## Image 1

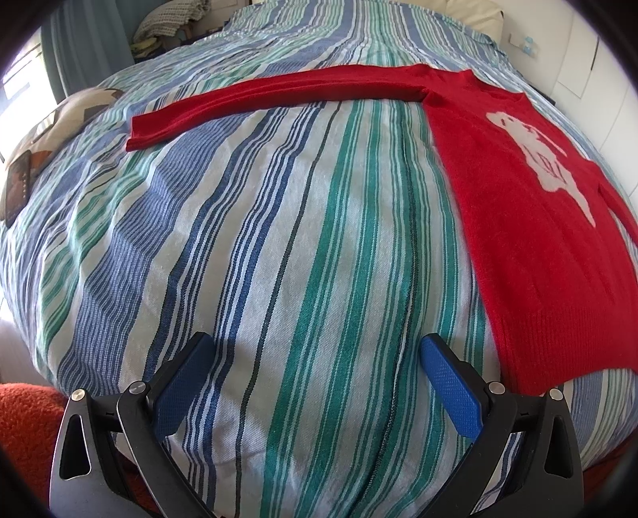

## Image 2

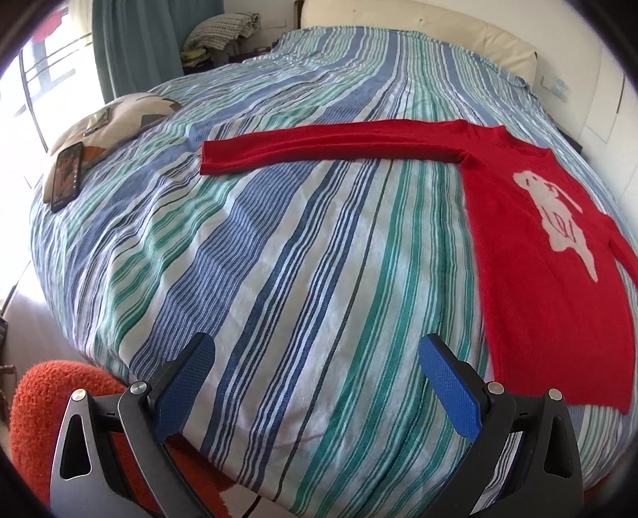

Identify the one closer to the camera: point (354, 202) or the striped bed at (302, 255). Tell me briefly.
The striped bed at (302, 255), it seems.
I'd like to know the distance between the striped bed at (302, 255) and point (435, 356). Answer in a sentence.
That's roughly 115 mm.
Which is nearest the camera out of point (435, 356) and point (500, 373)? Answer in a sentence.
The nearer one is point (435, 356).
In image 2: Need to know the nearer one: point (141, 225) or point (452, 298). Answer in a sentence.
Point (452, 298) is closer.
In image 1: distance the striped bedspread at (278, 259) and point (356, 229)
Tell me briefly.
Roughly 43 mm.
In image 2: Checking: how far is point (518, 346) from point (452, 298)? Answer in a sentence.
It's about 67 mm.
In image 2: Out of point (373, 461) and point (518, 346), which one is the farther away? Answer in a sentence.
That's point (518, 346).
